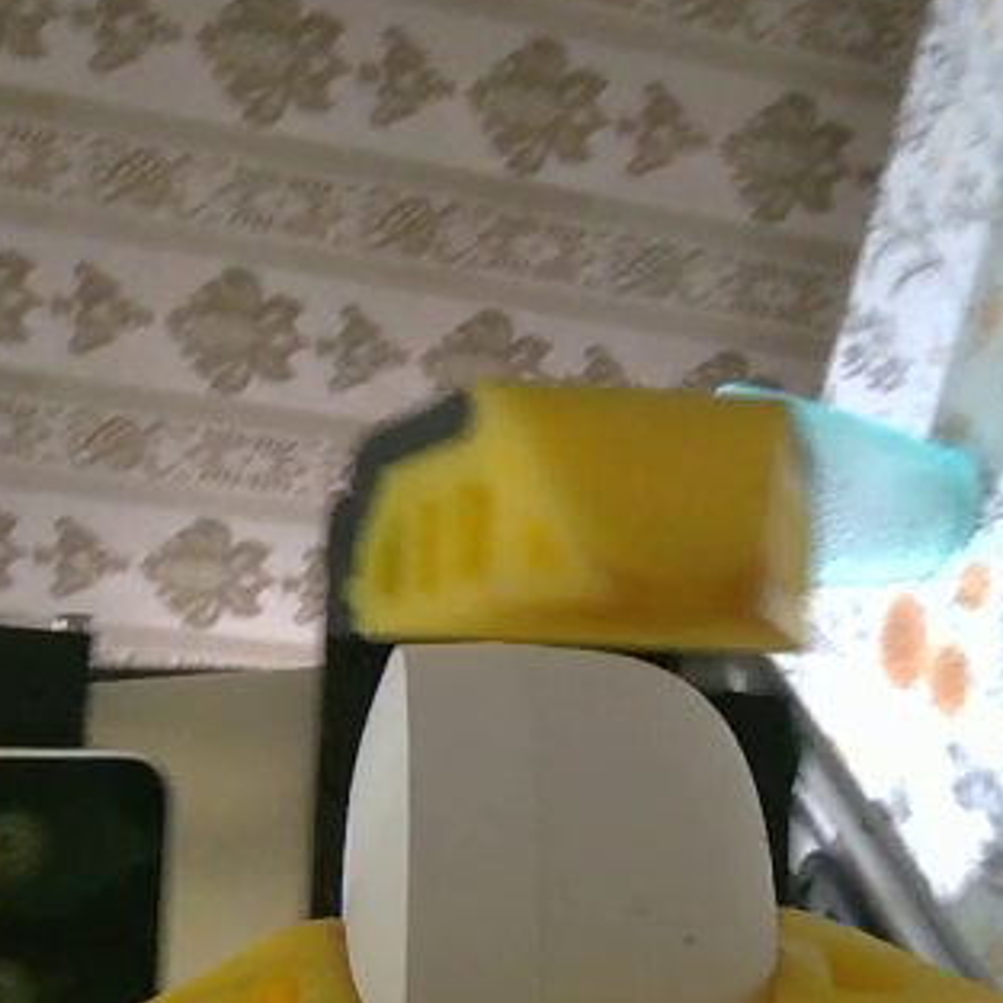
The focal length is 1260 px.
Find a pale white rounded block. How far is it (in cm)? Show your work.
Position in the image: (562, 914)
Edges: (350, 938), (777, 938)
Span in pixels = 777 - 350 = 427 px
Actual span ≈ 2.7 cm
Distance from the camera = focal length · actual span / span in pixels = 1260 · 2.7 / 427 = 8.0 cm
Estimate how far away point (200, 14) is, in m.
0.60
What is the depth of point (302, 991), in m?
0.08
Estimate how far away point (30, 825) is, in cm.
15.4
